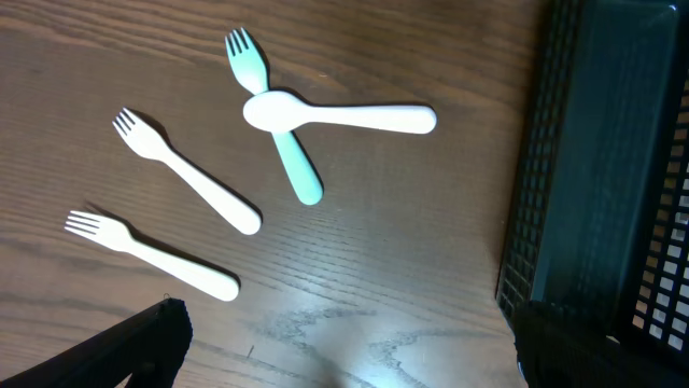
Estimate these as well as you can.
On a centred gripper, which side is a bumper pad against the black basket at (596, 240) least needed, left or right?
=> left
Taking x to grow rightward, would the offset dx = x_object - x_centre for the black basket at (596, 240) be negative or positive?
=> positive
